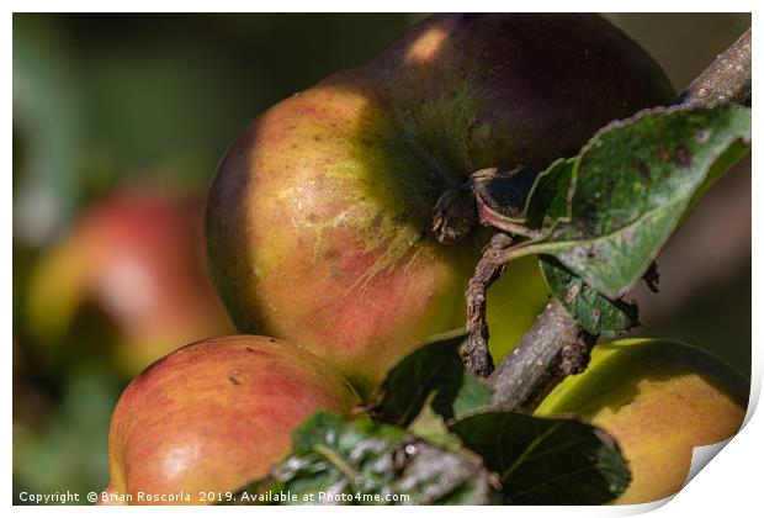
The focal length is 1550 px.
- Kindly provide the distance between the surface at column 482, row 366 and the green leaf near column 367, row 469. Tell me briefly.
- Around 39 mm.
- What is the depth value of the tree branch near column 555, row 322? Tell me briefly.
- 317 mm from the camera.
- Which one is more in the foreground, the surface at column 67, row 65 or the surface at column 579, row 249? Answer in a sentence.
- I'd say the surface at column 579, row 249.
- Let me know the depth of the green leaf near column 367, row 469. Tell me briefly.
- Approximately 297 mm.
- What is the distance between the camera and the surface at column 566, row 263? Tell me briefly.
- Roughly 306 mm from the viewpoint.
